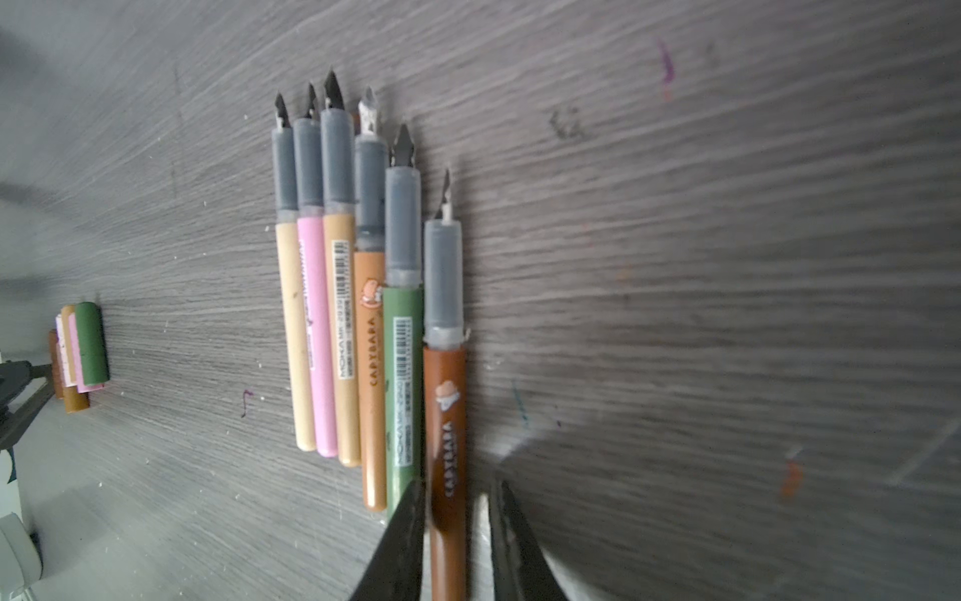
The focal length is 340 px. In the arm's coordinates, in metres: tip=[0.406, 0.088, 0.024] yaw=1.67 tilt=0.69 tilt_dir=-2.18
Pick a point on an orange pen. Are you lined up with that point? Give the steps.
Orange pen: at (445, 355)
Spot straight below the gripper: (457, 495)
Offset right in the picture ≈ -0.001 m
Offset up in the picture ≈ 0.037 m
Picture right, in the arm's axes = (cos(yaw), sin(yaw)) = (cos(1.67), sin(1.67)) = (-0.099, 0.995)
Picture up, in the arm's axes = (-sin(yaw), cos(yaw)) = (-0.995, -0.099)
Move = offset right × picture right + offset up × picture up = -0.001 × (-0.099, 0.995) + 0.037 × (-0.995, -0.099) = (-0.037, -0.005) m
Goal = tip + move = (0.406, 0.088) + (-0.037, -0.005) = (0.369, 0.083) m
Distance to move = √((-0.037)² + (-0.005)²) = 0.037 m
Lined up (within 0.02 m)? 0.037 ≥ 0.02, so no
